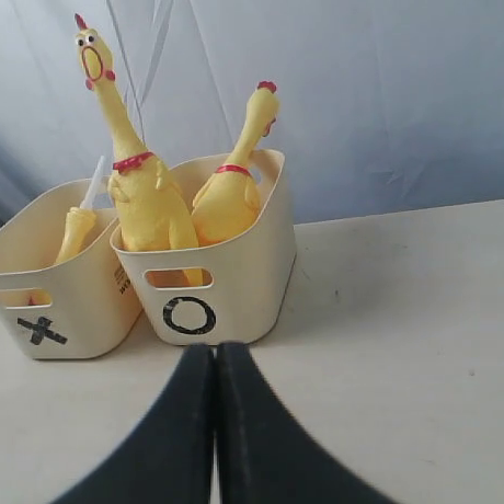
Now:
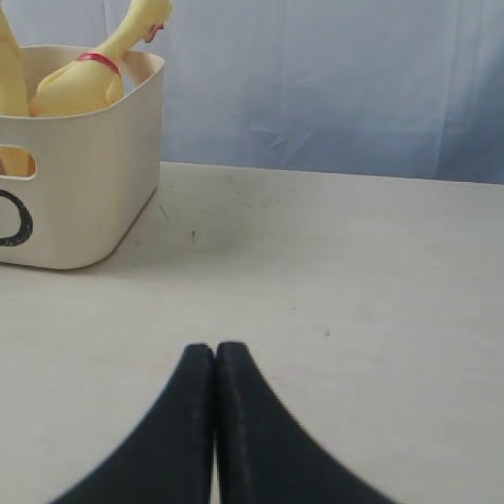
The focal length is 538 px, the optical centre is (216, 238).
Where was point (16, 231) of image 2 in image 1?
[204, 323]
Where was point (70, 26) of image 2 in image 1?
[197, 126]
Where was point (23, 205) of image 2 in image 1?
[207, 305]
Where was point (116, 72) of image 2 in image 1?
[248, 175]
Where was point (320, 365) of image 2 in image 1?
[468, 403]
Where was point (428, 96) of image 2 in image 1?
out of view
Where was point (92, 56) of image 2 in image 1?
[227, 167]
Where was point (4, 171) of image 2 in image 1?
[189, 283]
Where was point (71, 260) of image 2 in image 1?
[247, 337]
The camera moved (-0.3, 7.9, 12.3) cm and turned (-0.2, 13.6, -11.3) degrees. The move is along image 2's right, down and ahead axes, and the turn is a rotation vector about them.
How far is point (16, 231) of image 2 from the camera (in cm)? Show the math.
Same point in image 1: (204, 323)
Lens distortion: small
Corrected for the turn = (204, 323) rotated by (0.2, -13.6, 11.3) degrees = (57, 307)
Disparity in y = 307 − 231 = 76 px
Pixels from centre = 307 − 238 = 69 px
Depth = (focal length × move down − pixels from centre × move ahead) / disparity = (538 × 7.9 − 69 × 12.3) / 76 = (4250.2 − 848.7) / 76 = 3401.5 / 76 = 44.8 cm
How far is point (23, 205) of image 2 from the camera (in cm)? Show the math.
Same point in image 1: (207, 305)
Lens distortion: small
Corrected for the turn = (207, 305) rotated by (0.2, -13.6, 11.3) degrees = (64, 289)
Disparity in y = 289 − 205 = 84 px
Pixels from centre = 289 − 238 = 51 px
Depth = (focal length × move down − pixels from centre × move ahead) / disparity = (538 × 7.9 − 51 × 12.3) / 84 = (4250.2 − 627.3) / 84 = 3622.9 / 84 = 43.1 cm
